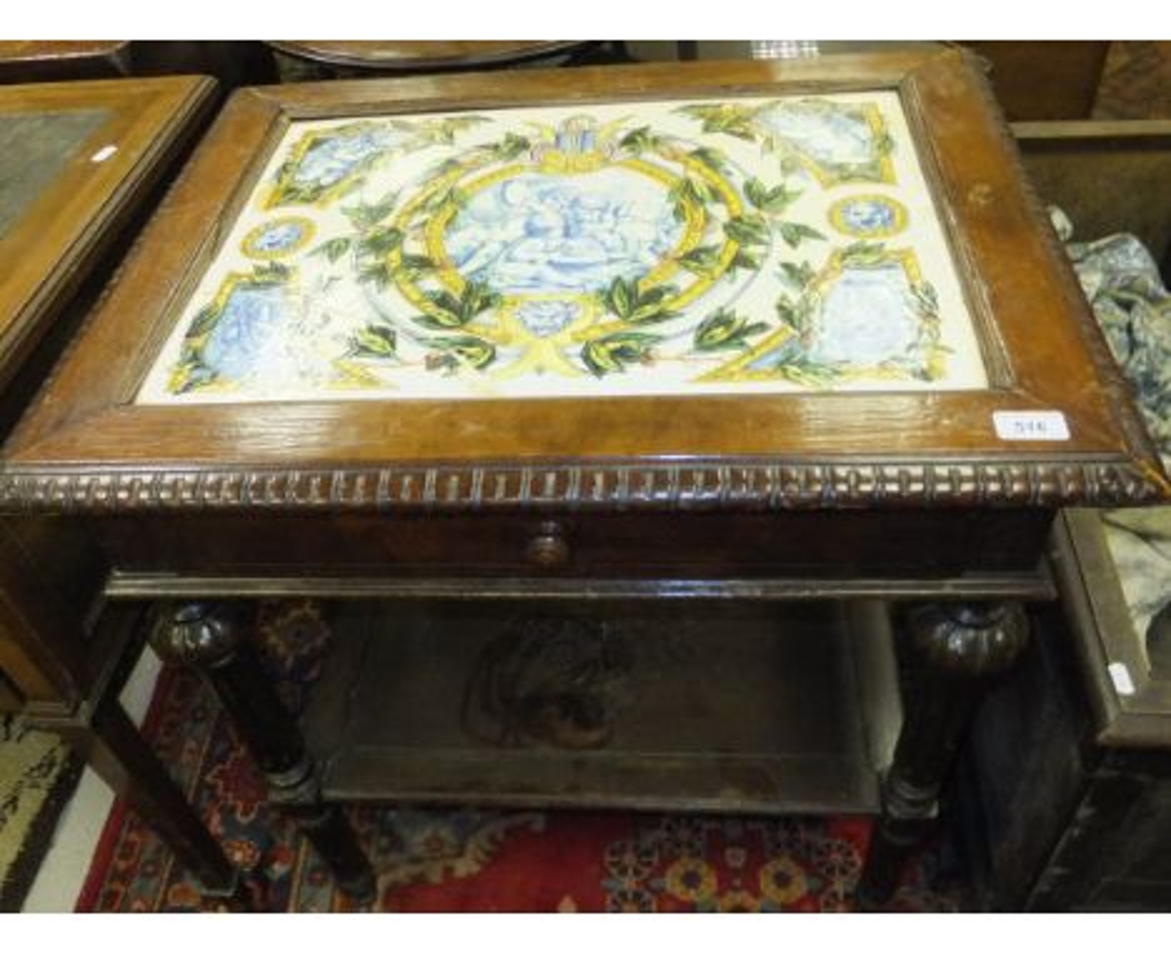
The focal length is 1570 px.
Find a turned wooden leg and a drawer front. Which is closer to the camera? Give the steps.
Turned wooden leg: at (937, 724), depth ≈ 116.6 cm
Drawer front: at (584, 541), depth ≈ 104.2 cm
Compare the depths: 104.2 < 116.6
Closer to the camera: drawer front
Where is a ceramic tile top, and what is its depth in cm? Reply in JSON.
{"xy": [581, 259], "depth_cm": 114.1}
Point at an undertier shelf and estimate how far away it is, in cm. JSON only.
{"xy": [606, 706], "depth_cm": 143.1}
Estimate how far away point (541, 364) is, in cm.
105.9
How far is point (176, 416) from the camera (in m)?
1.053
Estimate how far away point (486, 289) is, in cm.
112.4
